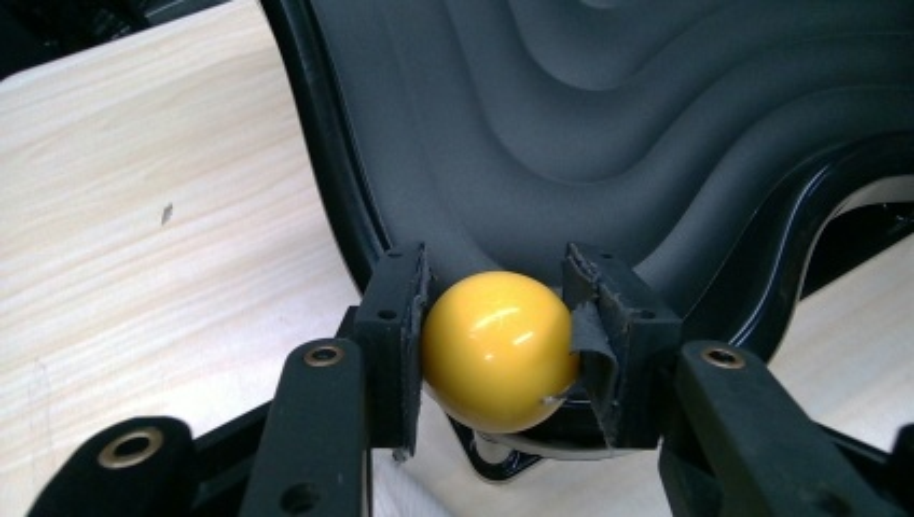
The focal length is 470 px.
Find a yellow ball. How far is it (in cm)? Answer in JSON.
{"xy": [499, 360], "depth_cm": 8.5}
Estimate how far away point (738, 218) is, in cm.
14.6
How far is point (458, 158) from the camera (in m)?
0.151
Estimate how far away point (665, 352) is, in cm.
7.5
